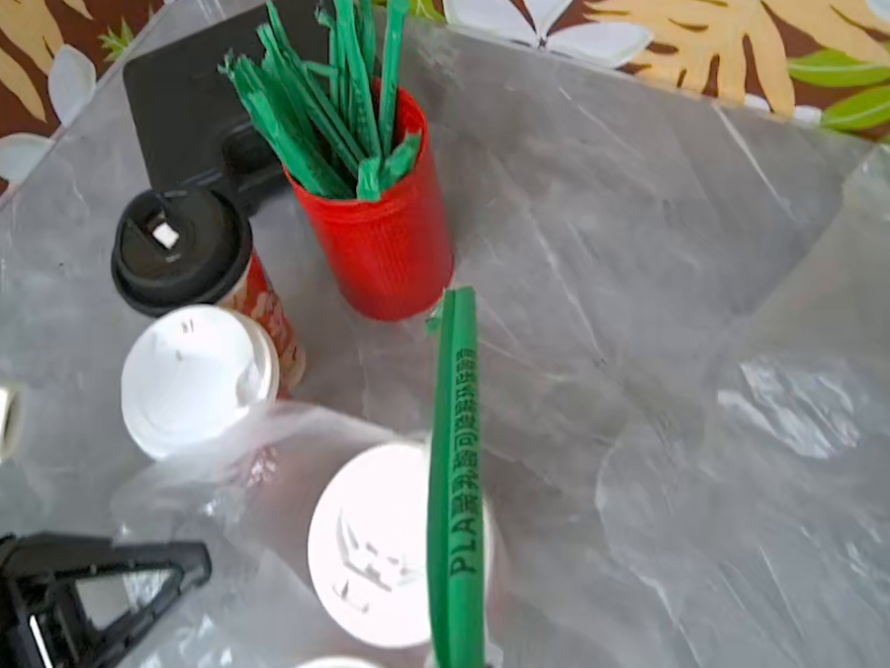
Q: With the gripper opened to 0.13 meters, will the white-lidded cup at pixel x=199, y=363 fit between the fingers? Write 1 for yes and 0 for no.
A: 1
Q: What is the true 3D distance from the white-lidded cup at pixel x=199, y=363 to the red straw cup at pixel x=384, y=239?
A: 0.162 meters.
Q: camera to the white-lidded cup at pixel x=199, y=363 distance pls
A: 0.371 meters.
